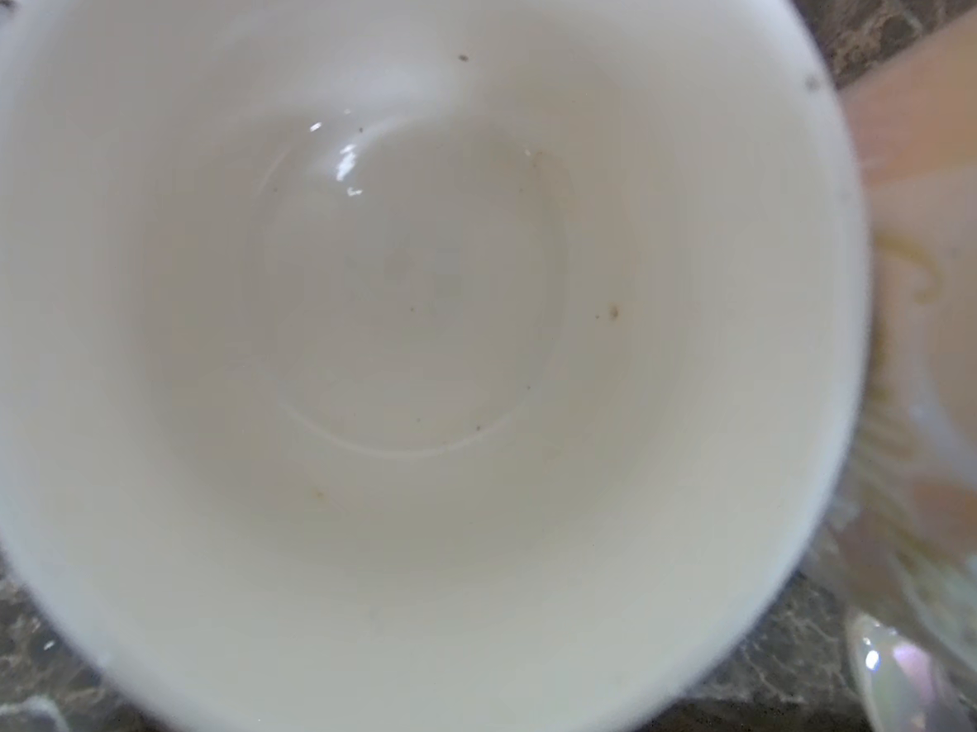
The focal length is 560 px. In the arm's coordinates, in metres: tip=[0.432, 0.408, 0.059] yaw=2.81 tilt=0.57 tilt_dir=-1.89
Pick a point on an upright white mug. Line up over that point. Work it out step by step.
Upright white mug: pixel (399, 278)
Going straight down, the gripper lands at: (456, 528)
Error right in the image ≈ -0.011 m
Error up in the image ≈ 0.054 m
Image right, in the arm's axes = (cos(yaw), sin(yaw)) = (cos(2.81), sin(2.81)) = (-0.946, 0.326)
Image up, in the arm's axes = (-sin(yaw), cos(yaw)) = (-0.326, -0.946)
Move = error right × image right + error up × image up = -0.011 × (-0.946, 0.326) + 0.054 × (-0.326, -0.946) = (-0.007, -0.055) m
Goal = tip + move = (0.432, 0.408) + (-0.007, -0.055) = (0.425, 0.353) m
Distance to move = √((-0.007)² + (-0.055)²) = 0.055 m
Lined up to begin with (within 0.02 m)? 0.055 ≥ 0.02, so no
